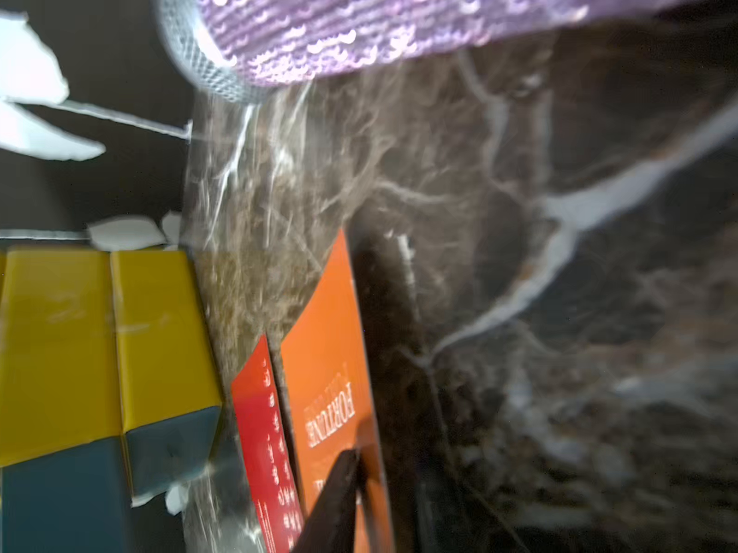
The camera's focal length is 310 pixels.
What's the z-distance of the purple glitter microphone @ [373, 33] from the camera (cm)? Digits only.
7.5
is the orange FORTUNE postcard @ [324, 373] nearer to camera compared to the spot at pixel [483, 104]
No.
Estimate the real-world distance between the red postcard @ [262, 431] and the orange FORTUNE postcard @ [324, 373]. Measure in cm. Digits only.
12.9
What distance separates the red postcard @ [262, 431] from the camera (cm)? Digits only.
21.6
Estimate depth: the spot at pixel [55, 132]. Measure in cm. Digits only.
33.6
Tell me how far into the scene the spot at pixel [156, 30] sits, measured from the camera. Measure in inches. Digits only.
11.6
